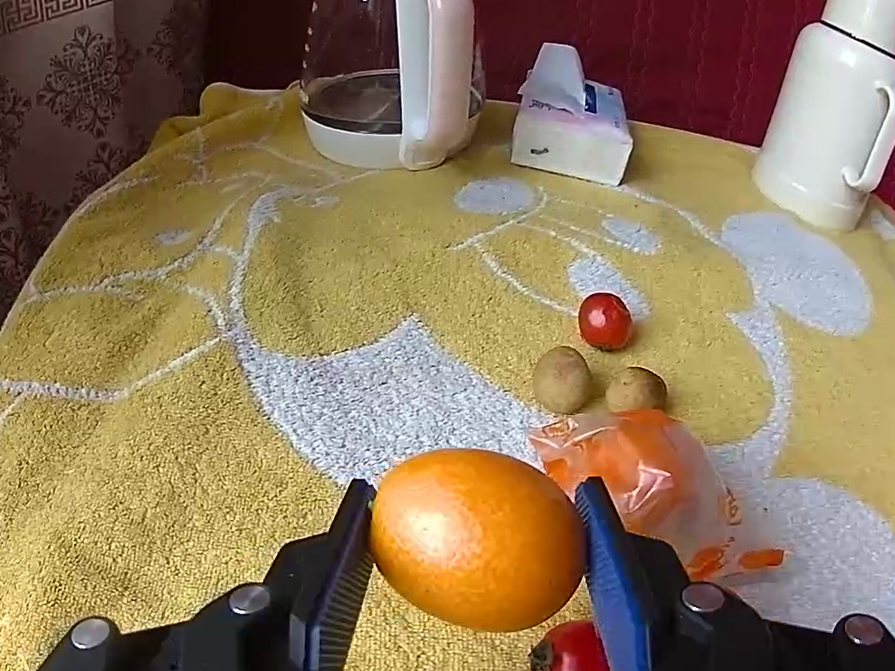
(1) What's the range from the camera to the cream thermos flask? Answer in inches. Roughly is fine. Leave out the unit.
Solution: 15
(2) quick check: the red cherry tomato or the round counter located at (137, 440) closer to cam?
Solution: round counter
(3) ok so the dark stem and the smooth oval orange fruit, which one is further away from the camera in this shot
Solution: dark stem
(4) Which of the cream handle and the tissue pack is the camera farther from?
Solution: tissue pack
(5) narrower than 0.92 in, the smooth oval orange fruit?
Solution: Nope
